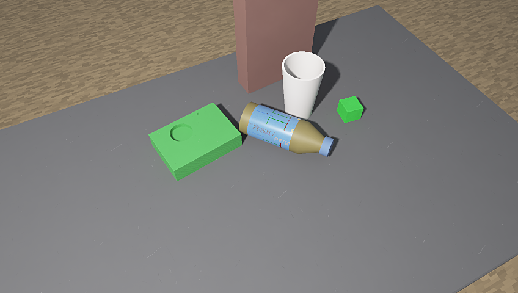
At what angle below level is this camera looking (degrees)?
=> 53°.
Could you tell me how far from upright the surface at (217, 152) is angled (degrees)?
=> 0°.
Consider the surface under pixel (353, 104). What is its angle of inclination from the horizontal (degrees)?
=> 0°.
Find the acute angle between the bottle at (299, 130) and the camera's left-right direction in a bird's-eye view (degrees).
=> 26°.
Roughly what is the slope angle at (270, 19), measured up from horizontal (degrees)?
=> 90°.
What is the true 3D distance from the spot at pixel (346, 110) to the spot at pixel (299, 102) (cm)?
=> 8 centimeters.
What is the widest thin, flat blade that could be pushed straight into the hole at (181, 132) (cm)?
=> 4 centimeters.
